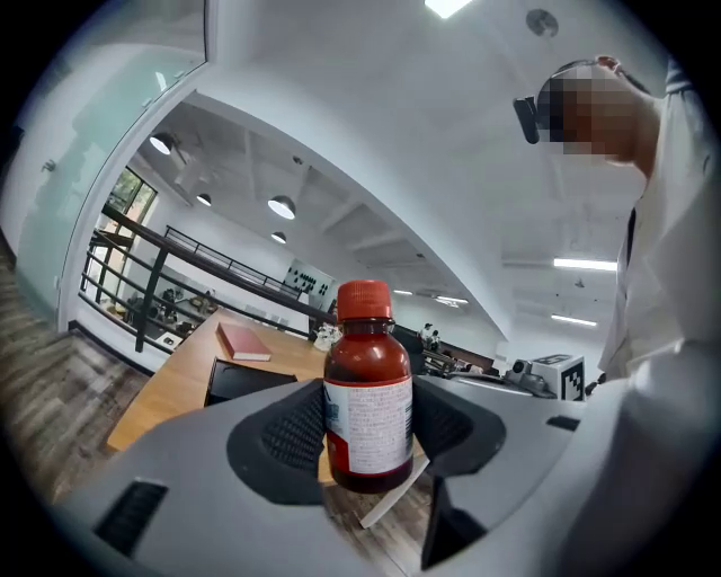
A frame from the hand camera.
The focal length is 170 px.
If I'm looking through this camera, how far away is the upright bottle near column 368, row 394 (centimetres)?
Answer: 7.9 centimetres.
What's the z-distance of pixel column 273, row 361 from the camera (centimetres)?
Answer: 66.1 centimetres.
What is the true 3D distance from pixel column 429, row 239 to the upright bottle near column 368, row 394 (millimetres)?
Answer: 2123 millimetres.
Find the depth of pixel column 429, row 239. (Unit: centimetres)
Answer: 192.4 centimetres.
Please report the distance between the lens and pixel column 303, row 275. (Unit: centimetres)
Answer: 703.7 centimetres.
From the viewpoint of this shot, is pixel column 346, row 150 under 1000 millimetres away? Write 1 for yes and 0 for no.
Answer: 0
